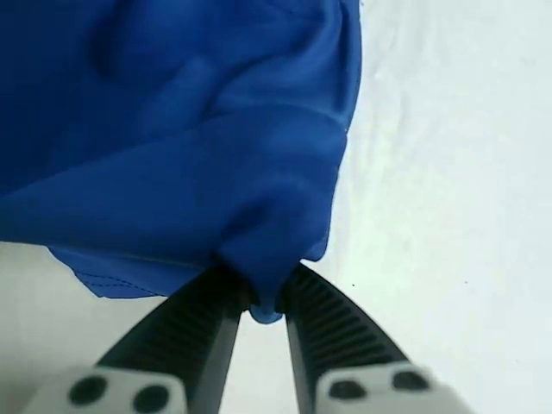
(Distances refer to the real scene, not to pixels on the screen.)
| straight-line distance the spot at (x=452, y=169) to the spot at (x=200, y=122) | 117 millimetres |
| the spot at (x=452, y=169) range from camera | 182 millimetres |
| dist the spot at (x=12, y=330) to the spot at (x=323, y=326) | 167 millimetres |
| the spot at (x=90, y=377) distance from the spot at (x=124, y=389) | 8 millimetres |
| depth at the spot at (x=200, y=122) | 146 millimetres |
| farther target (the spot at (x=191, y=301), the spot at (x=90, y=377)) | the spot at (x=191, y=301) |
| the spot at (x=12, y=330) camera range | 188 millimetres |
| deeper object, the spot at (x=124, y=389) vs the spot at (x=323, y=326) | the spot at (x=323, y=326) |
